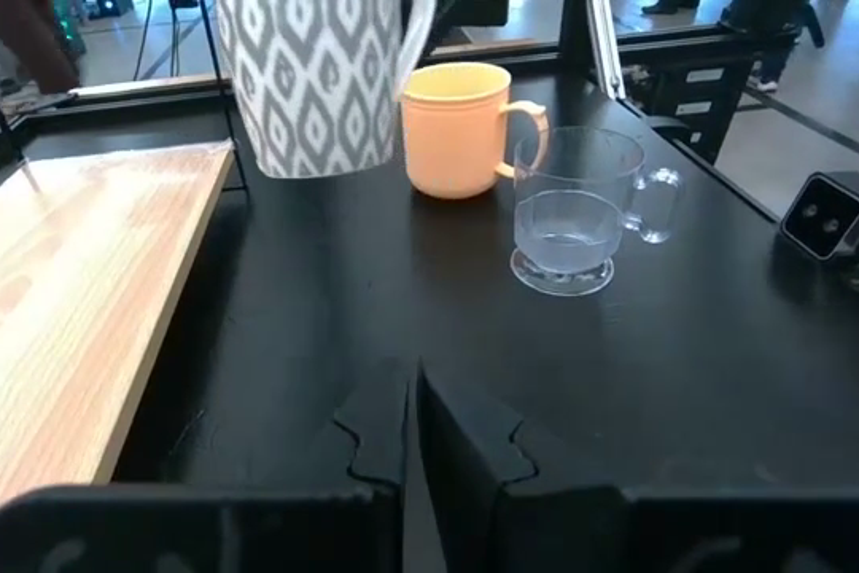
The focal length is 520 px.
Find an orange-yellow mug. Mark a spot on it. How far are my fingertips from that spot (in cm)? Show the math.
Where the fingertips would meet: pixel (411, 382), depth ~ 11.0 cm
Orange-yellow mug: pixel (457, 129), depth ~ 35.7 cm
Ahead = object depth - fingertip depth = 35.7 - 11.0 = 24.7 cm
Right of the fingertips ~ 5.5 cm
Down from the fingertips ~ -13.2 cm
Distance = sqrt(ahead**2 + right**2 + down**2) = sqrt(24.7**2 + 5.5**2 + (-13.2)**2) = 28.5 cm
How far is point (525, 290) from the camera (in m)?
0.316
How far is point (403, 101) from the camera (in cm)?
37.0
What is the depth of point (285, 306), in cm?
32.3
